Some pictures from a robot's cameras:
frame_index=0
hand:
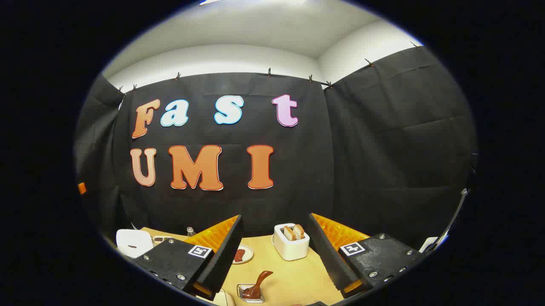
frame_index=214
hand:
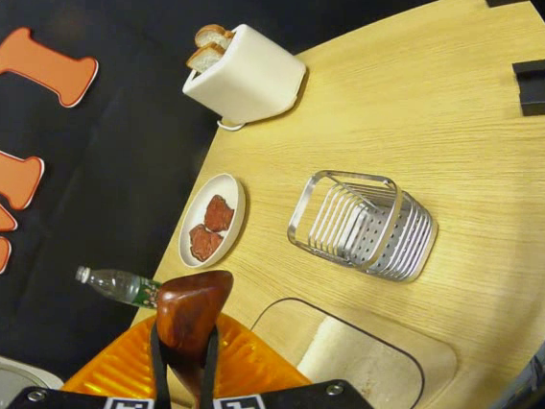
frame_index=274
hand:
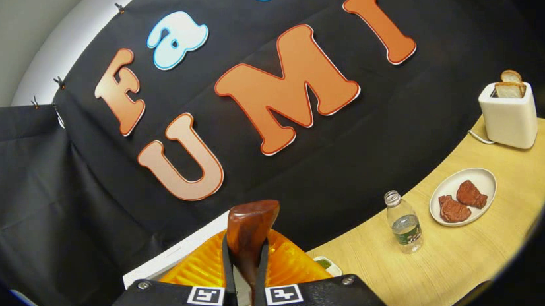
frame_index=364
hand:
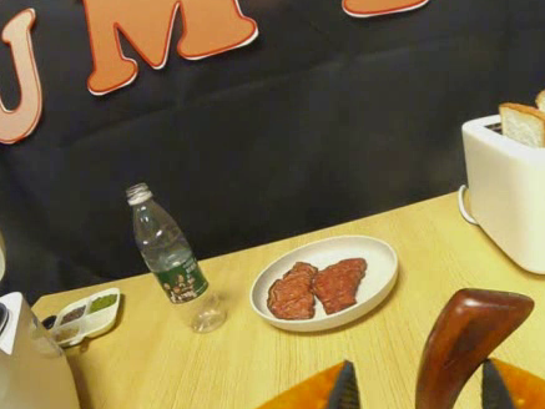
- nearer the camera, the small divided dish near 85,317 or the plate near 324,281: The plate.
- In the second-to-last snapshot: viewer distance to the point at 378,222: 58.4 cm.
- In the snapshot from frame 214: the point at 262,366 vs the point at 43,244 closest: The point at 262,366.
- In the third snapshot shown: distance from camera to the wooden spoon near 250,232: 10.4 cm.
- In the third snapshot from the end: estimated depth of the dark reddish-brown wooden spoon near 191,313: 10.1 cm.
